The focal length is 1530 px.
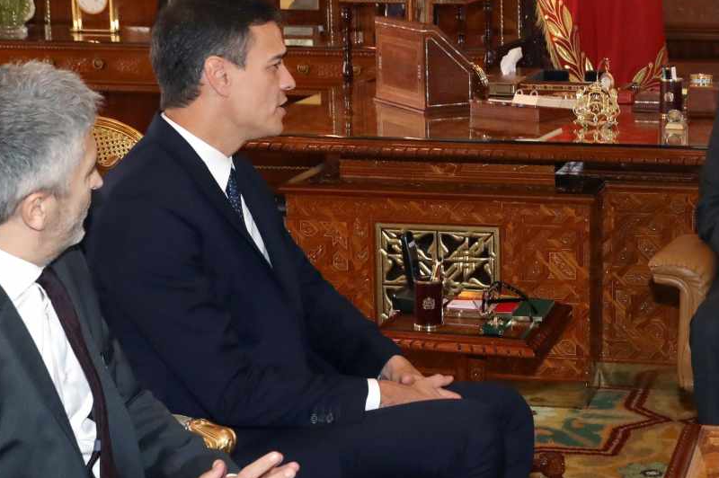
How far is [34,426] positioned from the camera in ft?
7.48

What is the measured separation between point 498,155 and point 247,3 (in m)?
1.64

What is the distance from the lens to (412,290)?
383 cm

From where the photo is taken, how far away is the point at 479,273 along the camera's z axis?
474cm

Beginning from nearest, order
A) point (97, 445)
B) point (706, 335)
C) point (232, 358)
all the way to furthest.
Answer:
point (97, 445) < point (232, 358) < point (706, 335)

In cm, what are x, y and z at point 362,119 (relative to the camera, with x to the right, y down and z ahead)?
(1, -39, 499)

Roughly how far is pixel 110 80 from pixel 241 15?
14.8 feet

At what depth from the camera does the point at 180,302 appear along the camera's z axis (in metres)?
2.91

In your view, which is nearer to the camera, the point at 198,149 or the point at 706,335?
the point at 198,149

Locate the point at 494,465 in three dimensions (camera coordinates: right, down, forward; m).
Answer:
(0.26, 0.44, 2.91)

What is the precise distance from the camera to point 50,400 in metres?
2.31

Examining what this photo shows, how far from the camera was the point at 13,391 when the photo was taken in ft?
7.42

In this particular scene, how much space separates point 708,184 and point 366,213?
3.63ft

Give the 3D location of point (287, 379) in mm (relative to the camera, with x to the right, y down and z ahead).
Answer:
(-140, 273, 2975)

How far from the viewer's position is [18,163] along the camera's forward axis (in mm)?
2283

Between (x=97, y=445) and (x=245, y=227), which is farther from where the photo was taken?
(x=245, y=227)

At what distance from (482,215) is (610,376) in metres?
0.72

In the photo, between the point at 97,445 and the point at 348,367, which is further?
the point at 348,367

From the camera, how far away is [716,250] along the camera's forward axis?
4.04 meters

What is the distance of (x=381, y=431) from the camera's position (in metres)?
2.92

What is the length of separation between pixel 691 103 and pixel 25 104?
3266 millimetres

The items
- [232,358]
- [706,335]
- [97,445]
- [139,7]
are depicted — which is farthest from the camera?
[139,7]

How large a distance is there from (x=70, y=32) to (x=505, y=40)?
7.27 ft
